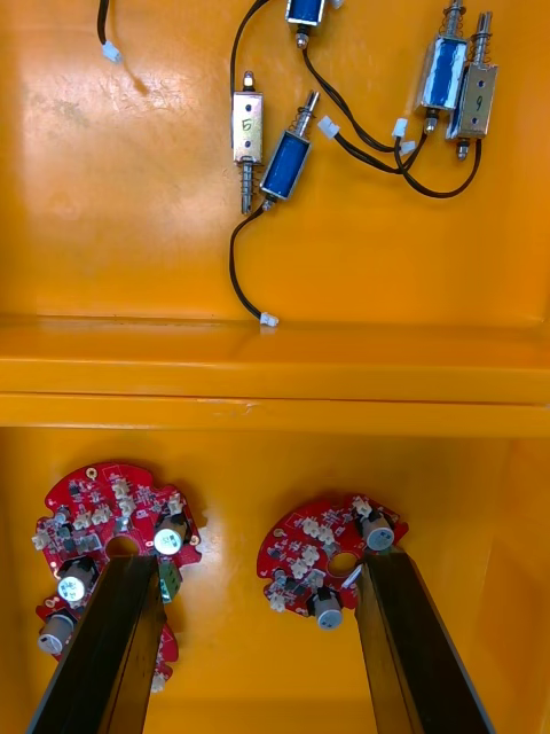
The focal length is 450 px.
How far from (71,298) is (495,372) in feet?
0.679

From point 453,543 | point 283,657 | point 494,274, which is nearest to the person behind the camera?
point 494,274

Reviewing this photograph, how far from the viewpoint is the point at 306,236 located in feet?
0.760

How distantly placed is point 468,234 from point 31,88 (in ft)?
0.742

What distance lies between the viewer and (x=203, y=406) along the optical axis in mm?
186

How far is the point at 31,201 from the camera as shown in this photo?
0.736 ft

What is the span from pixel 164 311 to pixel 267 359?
0.263ft

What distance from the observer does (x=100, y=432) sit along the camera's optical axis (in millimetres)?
256

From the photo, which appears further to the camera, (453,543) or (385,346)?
(453,543)

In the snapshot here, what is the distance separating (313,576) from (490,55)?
29.3 centimetres

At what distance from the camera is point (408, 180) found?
8.07 inches

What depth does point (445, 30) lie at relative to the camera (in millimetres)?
199

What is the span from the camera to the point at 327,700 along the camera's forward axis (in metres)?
0.311

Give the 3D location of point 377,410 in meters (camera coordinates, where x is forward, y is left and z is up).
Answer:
(0.187, -0.047, -0.022)

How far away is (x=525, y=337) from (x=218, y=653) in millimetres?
274

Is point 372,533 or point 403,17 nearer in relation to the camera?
point 403,17

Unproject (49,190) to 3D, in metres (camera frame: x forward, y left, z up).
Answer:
(0.223, 0.107, 0.082)

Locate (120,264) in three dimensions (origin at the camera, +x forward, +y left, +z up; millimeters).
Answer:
(233, 74, 47)

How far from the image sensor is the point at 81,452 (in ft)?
0.850

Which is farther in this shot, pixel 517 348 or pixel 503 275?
pixel 503 275

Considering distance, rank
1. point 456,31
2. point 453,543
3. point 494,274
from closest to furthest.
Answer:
point 456,31 < point 494,274 < point 453,543

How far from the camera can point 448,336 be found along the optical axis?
0.757 ft

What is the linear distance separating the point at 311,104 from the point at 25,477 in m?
0.255
